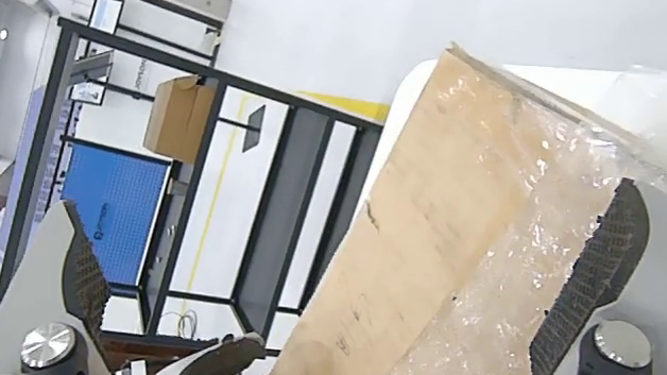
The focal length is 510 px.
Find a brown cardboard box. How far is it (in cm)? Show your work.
Position in the image: (183, 104)
Edge pixels: (167, 156), (190, 76)
Span in the image = sqrt((190 - 167)^2 + (156 - 76)^2) = 83 px
Actual span: about 21.4 cm
Depth = focal length * actual span / span in the image = 510 * 21.4 / 83 = 131.5 cm
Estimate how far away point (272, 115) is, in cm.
289.1
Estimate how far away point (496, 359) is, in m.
0.167
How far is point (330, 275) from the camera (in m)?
0.297
